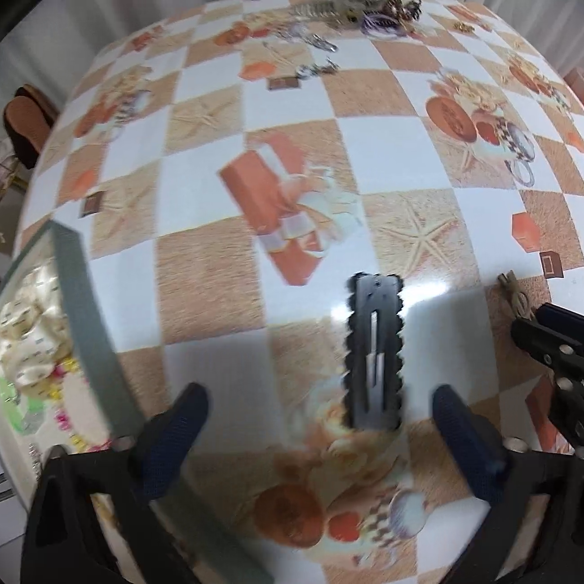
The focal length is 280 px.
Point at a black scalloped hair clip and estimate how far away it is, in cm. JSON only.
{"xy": [374, 354], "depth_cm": 13.7}
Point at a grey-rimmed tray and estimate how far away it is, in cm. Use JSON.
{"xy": [87, 324], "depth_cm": 12.5}
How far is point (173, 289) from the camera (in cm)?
14.4
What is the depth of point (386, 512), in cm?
12.9
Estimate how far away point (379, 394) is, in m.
0.13
